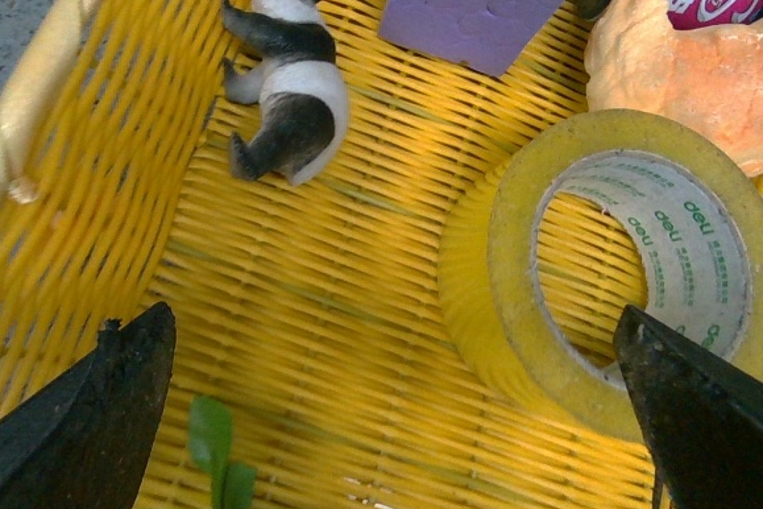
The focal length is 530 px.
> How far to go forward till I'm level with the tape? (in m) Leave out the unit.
0.088
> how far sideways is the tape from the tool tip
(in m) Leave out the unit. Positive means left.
-0.116
